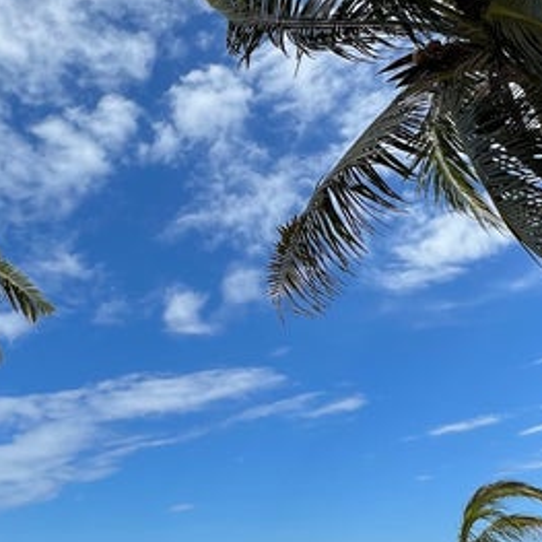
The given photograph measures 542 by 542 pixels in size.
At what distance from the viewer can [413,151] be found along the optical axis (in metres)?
8.33

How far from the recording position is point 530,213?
240 inches

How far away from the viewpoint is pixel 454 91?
717 centimetres

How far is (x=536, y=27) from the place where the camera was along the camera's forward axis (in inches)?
226

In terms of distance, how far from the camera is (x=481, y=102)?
6.78 meters

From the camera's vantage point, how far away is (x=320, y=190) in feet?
26.5

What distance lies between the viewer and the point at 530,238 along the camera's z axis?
20.3ft
